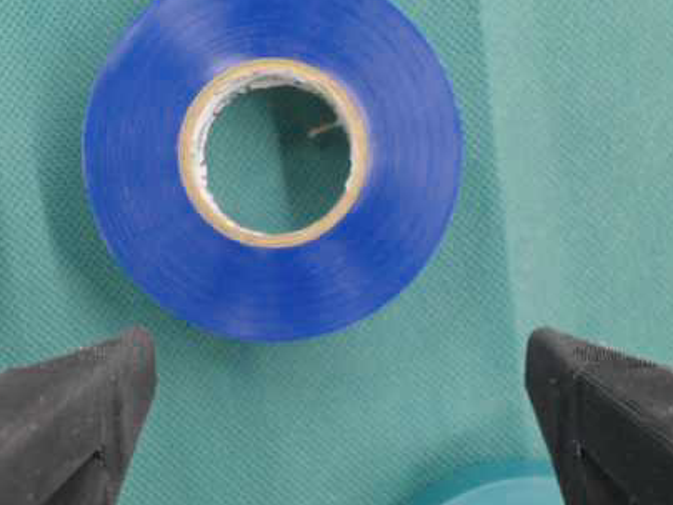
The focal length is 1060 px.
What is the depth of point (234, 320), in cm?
21.0
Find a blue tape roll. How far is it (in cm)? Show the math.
Position in the image: (237, 15)
Edges: (84, 150), (460, 150)
Span in pixels = 460 - 84 = 376 px
Actual span ≈ 7.4 cm
Depth = focal length * actual span / span in pixels = 1060 * 7.4 / 376 = 20.9 cm
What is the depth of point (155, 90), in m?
0.207
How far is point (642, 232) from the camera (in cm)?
22.7
